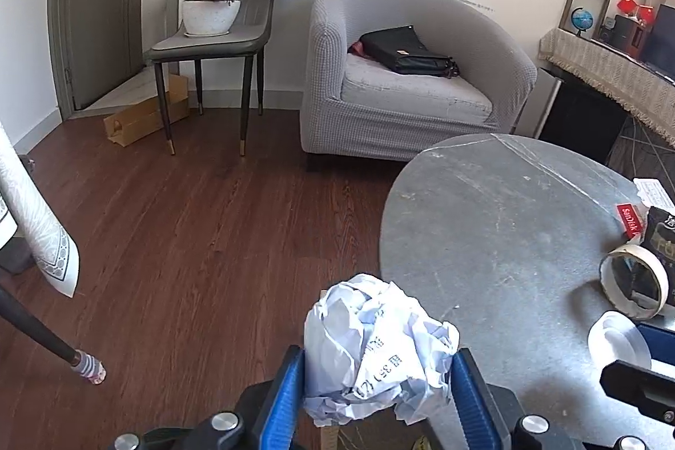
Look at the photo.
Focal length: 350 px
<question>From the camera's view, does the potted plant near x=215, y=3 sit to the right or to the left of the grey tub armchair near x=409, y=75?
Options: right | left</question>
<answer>left</answer>
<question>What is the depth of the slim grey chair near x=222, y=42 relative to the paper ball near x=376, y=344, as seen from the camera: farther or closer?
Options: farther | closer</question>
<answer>farther</answer>
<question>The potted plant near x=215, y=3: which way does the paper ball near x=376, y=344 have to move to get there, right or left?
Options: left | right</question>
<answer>left</answer>
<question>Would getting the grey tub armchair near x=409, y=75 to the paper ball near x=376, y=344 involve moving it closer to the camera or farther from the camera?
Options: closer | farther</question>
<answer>closer</answer>
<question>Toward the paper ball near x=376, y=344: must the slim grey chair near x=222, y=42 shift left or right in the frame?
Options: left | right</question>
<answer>right</answer>
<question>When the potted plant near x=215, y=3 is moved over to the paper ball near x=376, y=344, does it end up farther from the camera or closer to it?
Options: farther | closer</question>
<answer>closer</answer>
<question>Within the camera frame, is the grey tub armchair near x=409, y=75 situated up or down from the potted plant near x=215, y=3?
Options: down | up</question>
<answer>down</answer>
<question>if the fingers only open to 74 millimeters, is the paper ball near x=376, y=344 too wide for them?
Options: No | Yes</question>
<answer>No</answer>
